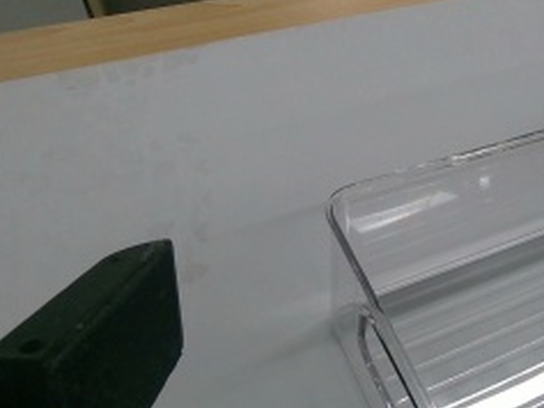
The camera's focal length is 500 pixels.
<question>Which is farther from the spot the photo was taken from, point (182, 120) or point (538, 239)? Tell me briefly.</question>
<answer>Point (182, 120) is the farther one.</answer>
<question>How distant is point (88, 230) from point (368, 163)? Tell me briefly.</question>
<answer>About 14.9 cm apart.</answer>
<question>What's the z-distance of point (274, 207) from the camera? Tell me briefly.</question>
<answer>Around 26.1 cm.</answer>
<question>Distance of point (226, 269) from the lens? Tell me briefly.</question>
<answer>I'd estimate 23.9 cm.</answer>
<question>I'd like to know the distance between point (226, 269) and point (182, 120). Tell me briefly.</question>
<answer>That's roughly 11.3 cm.</answer>
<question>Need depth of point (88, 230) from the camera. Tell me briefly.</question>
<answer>I'd estimate 26.1 cm.</answer>
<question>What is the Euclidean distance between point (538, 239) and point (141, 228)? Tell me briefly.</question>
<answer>Estimated: 19.9 cm.</answer>
